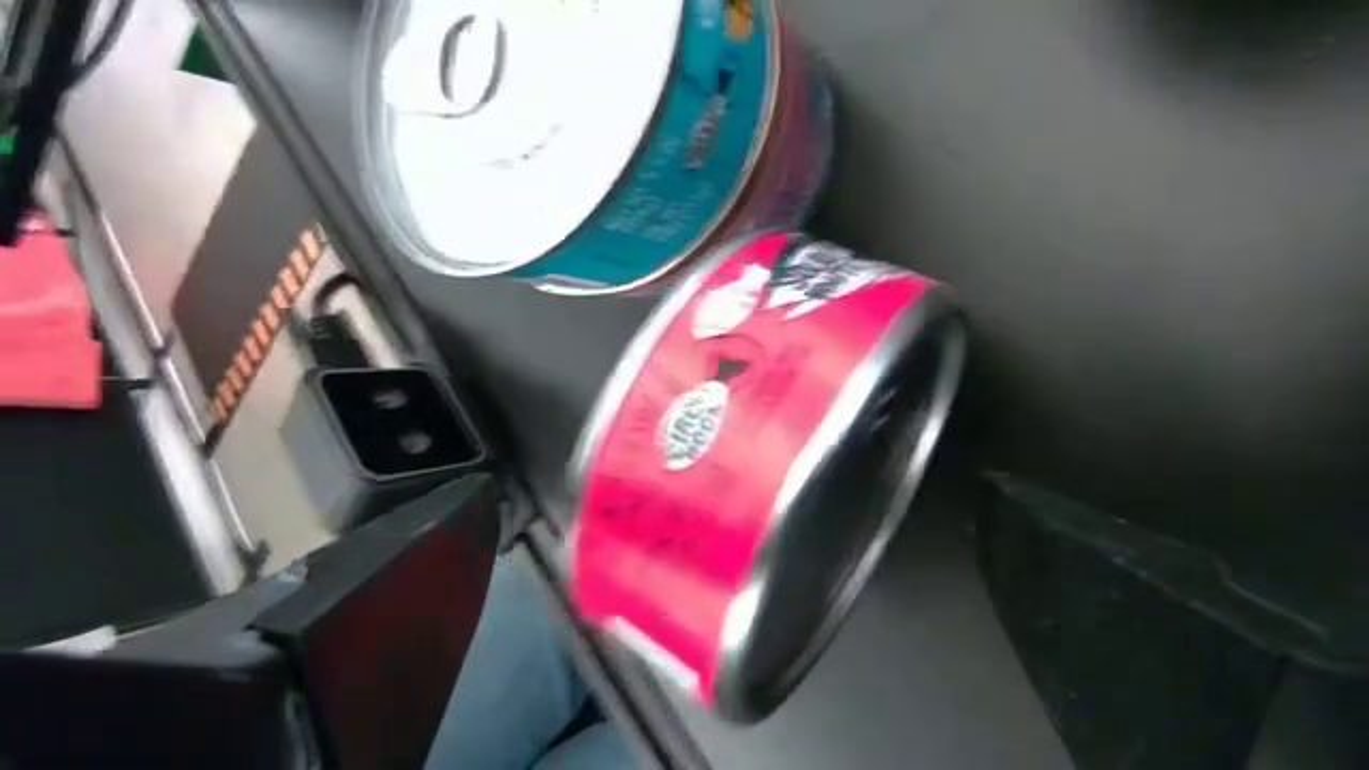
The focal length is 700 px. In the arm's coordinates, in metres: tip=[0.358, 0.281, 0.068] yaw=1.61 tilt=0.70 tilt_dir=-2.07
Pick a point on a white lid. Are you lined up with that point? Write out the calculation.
White lid: at (570, 129)
Going straight down, the gripper lands at: (747, 503)
Gap right in the image ~ -0.030 m
Gap up in the image ~ 0.062 m
Image right, in the arm's axes = (cos(yaw), sin(yaw)) = (cos(1.61), sin(1.61)) = (-0.039, 0.999)
Image up, in the arm's axes = (-sin(yaw), cos(yaw)) = (-0.999, -0.039)
Move = gap right * image right + gap up * image up = -0.030 * (-0.039, 0.999) + 0.062 * (-0.999, -0.039) = (-0.061, -0.032) m
Goal = tip + move = (0.358, 0.281) + (-0.061, -0.032) = (0.297, 0.249) m
Distance to move = sqrt((-0.061)**2 + (-0.032)**2) = 0.069 m
Lined up (within 0.02 m)? 0.069 >= 0.02, so no
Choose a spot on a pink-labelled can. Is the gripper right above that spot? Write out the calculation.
Pink-labelled can: at (747, 482)
Going straight down, the gripper lands at: (747, 503)
Gap right in the image ~ 0.009 m
Gap up in the image ~ 0.006 m
Image right, in the arm's axes = (cos(yaw), sin(yaw)) = (cos(1.61), sin(1.61)) = (-0.039, 0.999)
Image up, in the arm's axes = (-sin(yaw), cos(yaw)) = (-0.999, -0.039)
Move = gap right * image right + gap up * image up = 0.009 * (-0.039, 0.999) + 0.006 * (-0.999, -0.039) = (-0.006, 0.009) m
Goal = tip + move = (0.358, 0.281) + (-0.006, 0.009) = (0.352, 0.290) m
Distance to move = sqrt((-0.006)**2 + 0.009**2) = 0.011 m
Lined up (within 0.02 m)? 0.011 < 0.02, so yes
